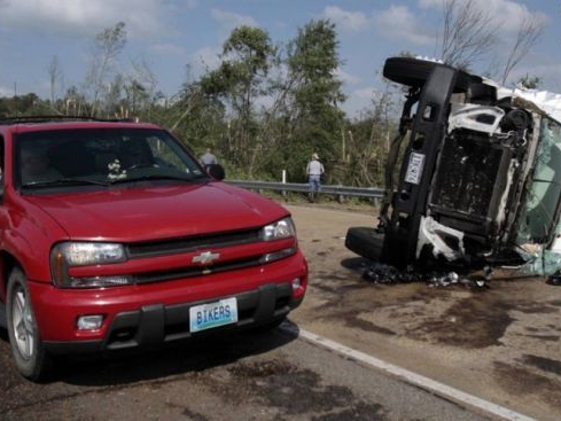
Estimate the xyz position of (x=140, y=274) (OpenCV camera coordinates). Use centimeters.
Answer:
(-83, 38, 387)

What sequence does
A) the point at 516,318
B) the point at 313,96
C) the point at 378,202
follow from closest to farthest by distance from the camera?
the point at 516,318
the point at 378,202
the point at 313,96

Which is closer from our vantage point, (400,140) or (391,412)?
(391,412)

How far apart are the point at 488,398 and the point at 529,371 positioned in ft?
2.18

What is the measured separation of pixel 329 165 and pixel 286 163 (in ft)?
14.8

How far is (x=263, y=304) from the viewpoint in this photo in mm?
4179

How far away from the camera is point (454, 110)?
7.06 metres

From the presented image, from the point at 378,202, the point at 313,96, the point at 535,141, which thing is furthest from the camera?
the point at 313,96

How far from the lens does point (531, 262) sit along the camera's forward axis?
7536 mm

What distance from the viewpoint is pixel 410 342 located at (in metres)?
5.11

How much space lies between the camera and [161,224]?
397 centimetres

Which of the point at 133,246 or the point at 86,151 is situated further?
the point at 86,151

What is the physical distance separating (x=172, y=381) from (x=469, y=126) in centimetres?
430

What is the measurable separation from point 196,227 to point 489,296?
3.82 meters

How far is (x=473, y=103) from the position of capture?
24.2ft

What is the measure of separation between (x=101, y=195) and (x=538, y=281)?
508 cm

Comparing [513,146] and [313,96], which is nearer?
[513,146]

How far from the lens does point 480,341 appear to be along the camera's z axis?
511 centimetres

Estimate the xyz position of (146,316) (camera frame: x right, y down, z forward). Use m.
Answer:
(-0.78, 0.62, 3.80)

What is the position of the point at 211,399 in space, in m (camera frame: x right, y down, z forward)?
(-0.42, 1.16, 3.97)

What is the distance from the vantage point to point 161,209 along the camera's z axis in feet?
13.7

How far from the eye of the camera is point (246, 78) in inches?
1335

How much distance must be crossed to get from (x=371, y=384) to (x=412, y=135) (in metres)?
3.60
